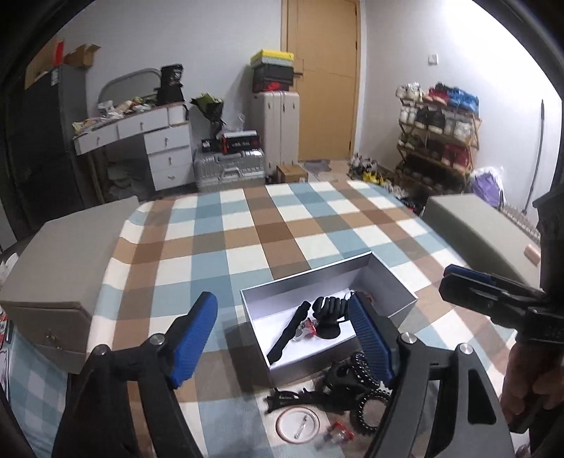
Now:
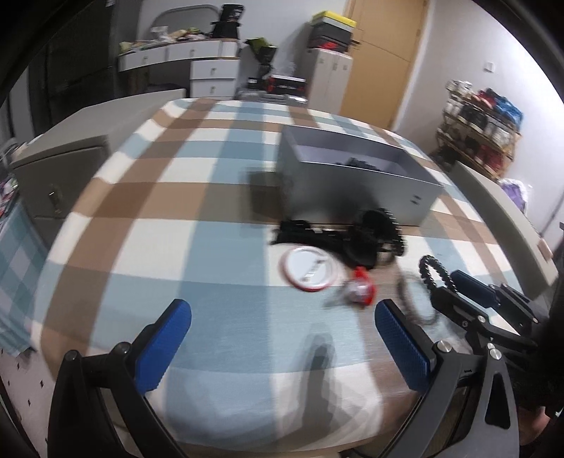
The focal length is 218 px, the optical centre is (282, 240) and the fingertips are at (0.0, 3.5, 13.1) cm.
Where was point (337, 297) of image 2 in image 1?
[324, 441]
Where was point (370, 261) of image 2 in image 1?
[348, 406]
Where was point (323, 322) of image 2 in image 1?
out of view
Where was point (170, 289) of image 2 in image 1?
out of view
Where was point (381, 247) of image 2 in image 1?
[358, 397]
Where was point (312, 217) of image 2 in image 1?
[293, 377]
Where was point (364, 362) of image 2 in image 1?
out of view
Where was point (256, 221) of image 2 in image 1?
[247, 392]
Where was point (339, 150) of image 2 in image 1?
[302, 287]
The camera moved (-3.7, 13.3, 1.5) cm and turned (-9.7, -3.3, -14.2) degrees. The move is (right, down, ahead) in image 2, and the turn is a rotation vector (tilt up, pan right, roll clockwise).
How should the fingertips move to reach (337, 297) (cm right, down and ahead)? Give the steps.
Match in image 1: (324, 441)
Lens distortion: too large to triangulate
Estimated depth ≈ 15.7 cm
Right of the camera ≈ 4.2 cm
Down from the camera ≈ 4.3 cm
From the fingertips = (right, down, depth) - fingertips = (4.2, 4.3, 15.7) - (0.0, 3.5, 13.1) = (4.2, 0.8, 2.6) cm
Would closing now pinch that exact spot? no
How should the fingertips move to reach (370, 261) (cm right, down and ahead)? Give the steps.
Match in image 1: (348, 406)
Lens distortion: too large to triangulate
Estimated depth ≈ 17.1 cm
Right of the camera ≈ 7.3 cm
Down from the camera ≈ 1.8 cm
From the fingertips = (right, down, depth) - fingertips = (7.3, 1.8, 17.1) - (0.0, 3.5, 13.1) = (7.3, -1.7, 4.0) cm
Would closing now pinch that exact spot? no
